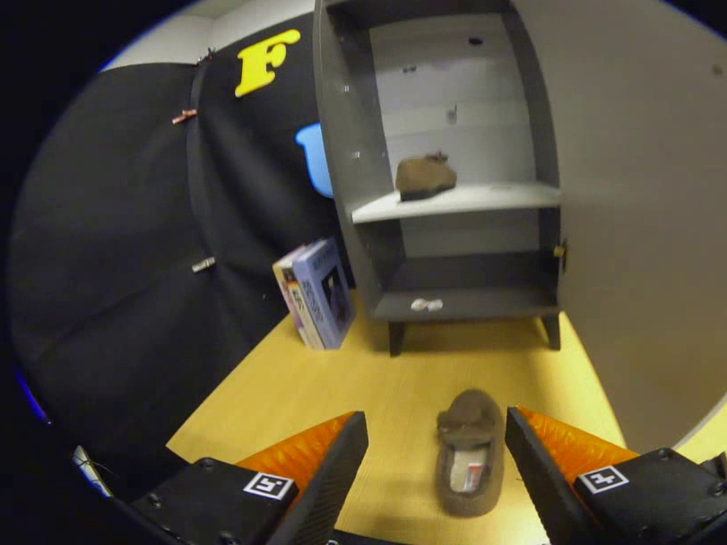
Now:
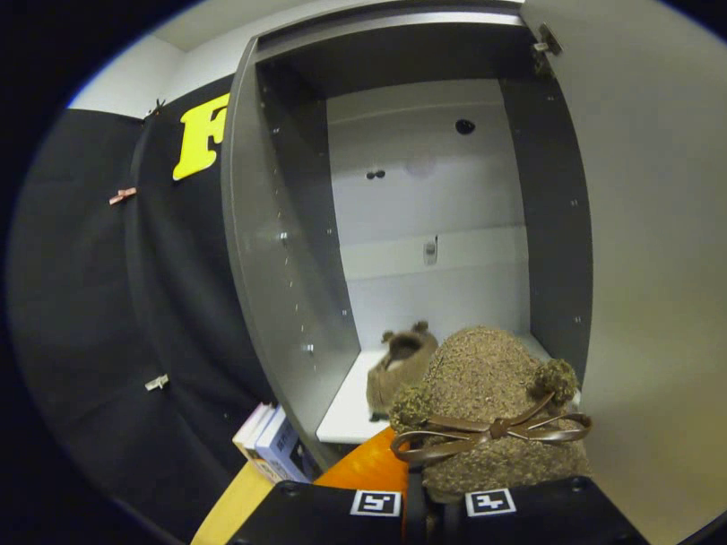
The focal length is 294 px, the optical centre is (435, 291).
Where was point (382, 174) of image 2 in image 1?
[414, 69]
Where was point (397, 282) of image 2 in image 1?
[425, 141]
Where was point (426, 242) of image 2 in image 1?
[448, 110]
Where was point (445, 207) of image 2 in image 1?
[462, 89]
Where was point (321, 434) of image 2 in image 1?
[355, 217]
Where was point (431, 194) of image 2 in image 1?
[451, 81]
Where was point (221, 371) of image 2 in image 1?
[267, 244]
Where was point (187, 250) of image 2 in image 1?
[246, 145]
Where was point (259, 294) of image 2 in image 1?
[330, 112]
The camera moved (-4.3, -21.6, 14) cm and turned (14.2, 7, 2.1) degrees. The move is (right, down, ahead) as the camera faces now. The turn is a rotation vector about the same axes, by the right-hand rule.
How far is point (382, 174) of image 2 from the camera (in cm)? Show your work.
Same point in image 1: (414, 69)
Lens distortion: too large to triangulate
Estimated depth ~ 47.5 cm
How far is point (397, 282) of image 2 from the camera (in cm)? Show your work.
Same point in image 1: (425, 141)
Lens distortion: too large to triangulate
Estimated depth ~ 52.1 cm
